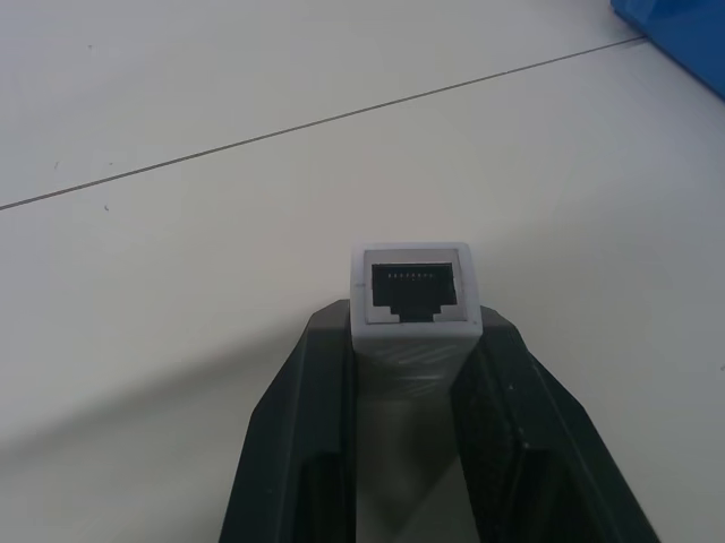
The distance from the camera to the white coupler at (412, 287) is 7.3 centimetres.
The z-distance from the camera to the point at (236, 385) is 9.7 centimetres.
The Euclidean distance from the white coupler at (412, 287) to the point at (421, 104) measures 10.0 centimetres.
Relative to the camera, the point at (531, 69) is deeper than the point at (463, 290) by 8.9 centimetres.
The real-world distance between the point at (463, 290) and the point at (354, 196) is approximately 6.5 centimetres.
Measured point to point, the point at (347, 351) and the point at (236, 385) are 3.6 centimetres apart.
